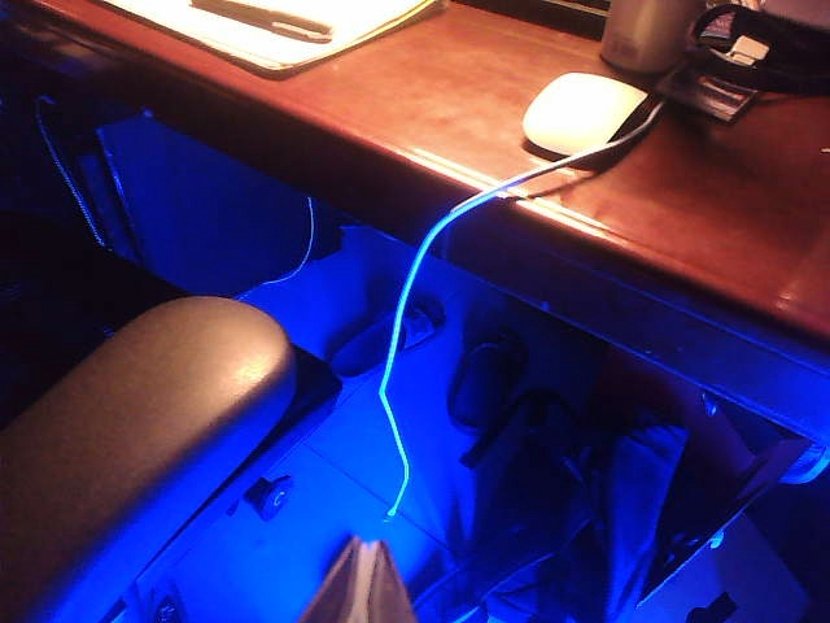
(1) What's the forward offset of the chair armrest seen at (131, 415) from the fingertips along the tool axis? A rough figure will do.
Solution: Roughly 0.15 m.
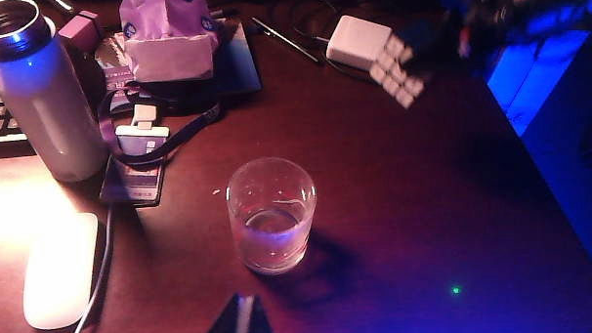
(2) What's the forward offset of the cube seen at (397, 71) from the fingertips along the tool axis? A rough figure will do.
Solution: Roughly 0.36 m.
